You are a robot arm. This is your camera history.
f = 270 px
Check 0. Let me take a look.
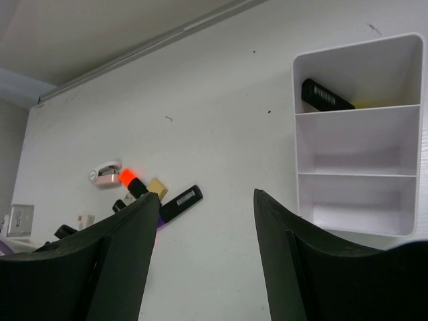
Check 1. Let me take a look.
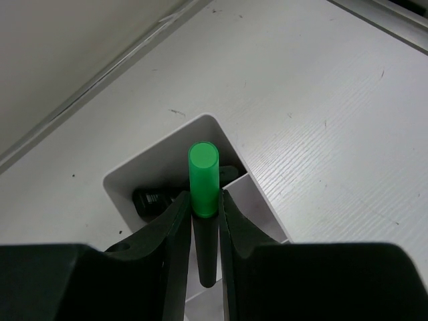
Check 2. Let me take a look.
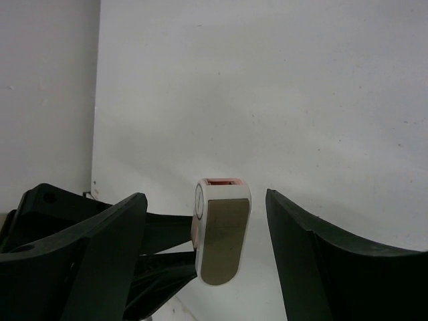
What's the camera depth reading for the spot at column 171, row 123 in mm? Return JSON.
{"value_mm": 422}

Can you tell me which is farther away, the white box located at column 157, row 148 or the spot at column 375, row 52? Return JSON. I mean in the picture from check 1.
{"value": "spot at column 375, row 52"}

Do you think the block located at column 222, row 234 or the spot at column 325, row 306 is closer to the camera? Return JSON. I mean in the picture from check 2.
{"value": "spot at column 325, row 306"}

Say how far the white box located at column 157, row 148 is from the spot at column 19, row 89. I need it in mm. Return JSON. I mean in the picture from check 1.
{"value_mm": 307}

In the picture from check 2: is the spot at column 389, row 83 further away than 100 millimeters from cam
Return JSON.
{"value": true}

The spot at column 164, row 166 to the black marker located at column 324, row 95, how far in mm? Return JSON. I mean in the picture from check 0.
{"value_mm": 283}

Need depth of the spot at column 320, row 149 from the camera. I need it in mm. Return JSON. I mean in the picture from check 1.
{"value_mm": 295}

